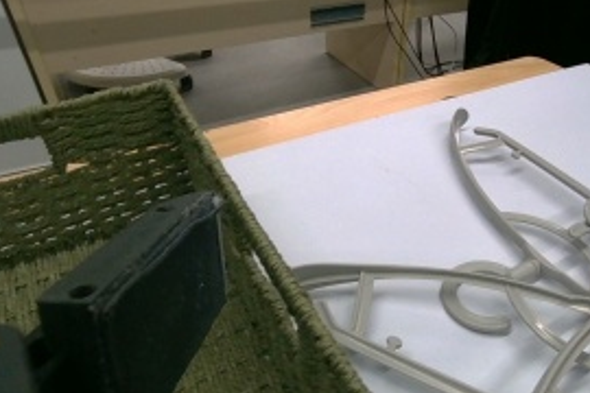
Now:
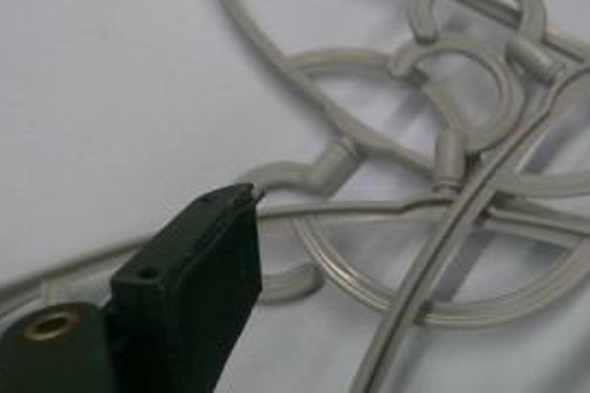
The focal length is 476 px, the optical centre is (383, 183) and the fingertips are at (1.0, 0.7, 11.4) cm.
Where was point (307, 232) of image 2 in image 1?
[514, 296]
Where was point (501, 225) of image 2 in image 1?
out of view
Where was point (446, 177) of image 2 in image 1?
out of view
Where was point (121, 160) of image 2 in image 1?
[394, 234]
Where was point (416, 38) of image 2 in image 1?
[586, 222]
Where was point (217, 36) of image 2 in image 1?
[455, 190]
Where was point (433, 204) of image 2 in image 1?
out of view
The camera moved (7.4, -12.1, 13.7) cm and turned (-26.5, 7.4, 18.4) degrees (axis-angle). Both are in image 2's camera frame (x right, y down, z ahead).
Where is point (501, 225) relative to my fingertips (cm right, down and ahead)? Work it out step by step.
Same point in image 1: out of view, so can't triangulate
Depth ≈ 20.0 cm
Right of the camera = (x - centre x) * depth / focal length = (501 - 383) * 20.0 / 476 = 5.0 cm
Down from the camera = (y - centre y) * depth / focal length = (225 - 183) * 20.0 / 476 = 1.8 cm
Offset = (right, down, depth) - fingertips = (5.0, 1.8, 20.0) - (1.0, 0.7, 11.4) = (4.0, 1.1, 8.6) cm
Between the fingers? no
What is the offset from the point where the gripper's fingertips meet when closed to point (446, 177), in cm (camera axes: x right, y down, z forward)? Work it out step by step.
Same point in image 1: out of view, so can't triangulate
Depth ≈ 20.7 cm
Right of the camera = (x - centre x) * depth / focal length = (446 - 383) * 20.7 / 476 = 2.7 cm
Down from the camera = (y - centre y) * depth / focal length = (177 - 183) * 20.7 / 476 = -0.3 cm
Offset = (right, down, depth) - fingertips = (2.7, -0.3, 20.7) - (1.0, 0.7, 11.4) = (1.7, -1.0, 9.3) cm
Between the fingers? no
